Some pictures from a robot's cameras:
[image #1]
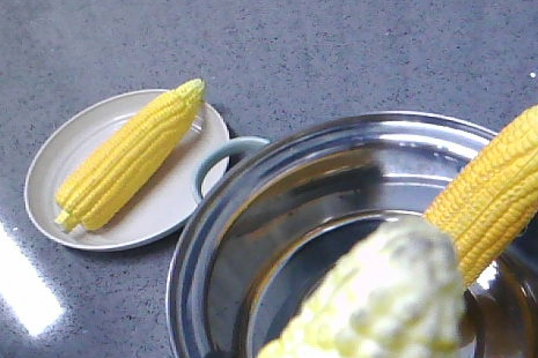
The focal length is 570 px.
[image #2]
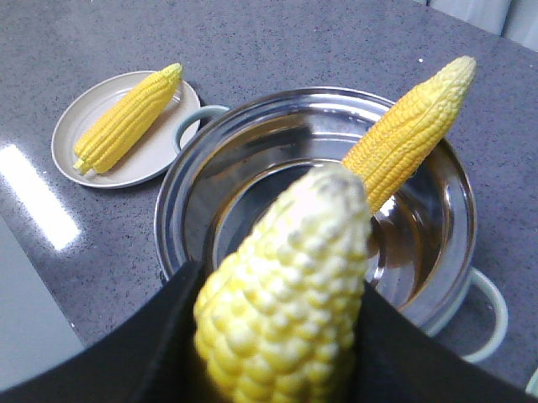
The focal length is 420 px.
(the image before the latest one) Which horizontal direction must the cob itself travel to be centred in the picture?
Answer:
right
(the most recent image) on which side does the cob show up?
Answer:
left
